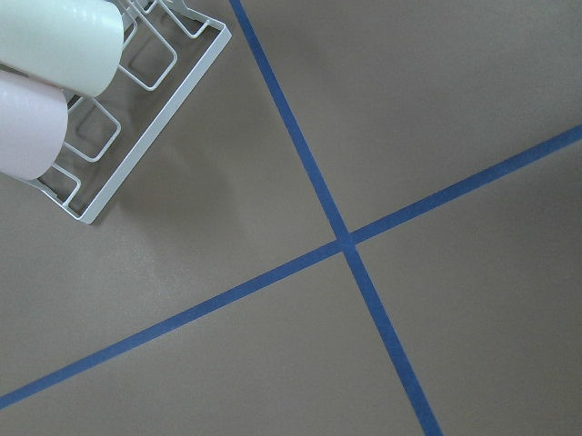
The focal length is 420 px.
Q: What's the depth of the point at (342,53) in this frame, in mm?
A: Along the camera's viewing axis, the point at (342,53) is 363 millimeters out.
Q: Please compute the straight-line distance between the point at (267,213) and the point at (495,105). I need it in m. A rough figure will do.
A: Taking depth into account, the point at (267,213) and the point at (495,105) are 0.19 meters apart.
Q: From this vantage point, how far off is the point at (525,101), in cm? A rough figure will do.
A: In camera coordinates, the point at (525,101) has a depth of 30 centimeters.
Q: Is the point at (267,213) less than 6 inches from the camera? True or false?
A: false
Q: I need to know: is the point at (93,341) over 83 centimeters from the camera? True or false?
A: false
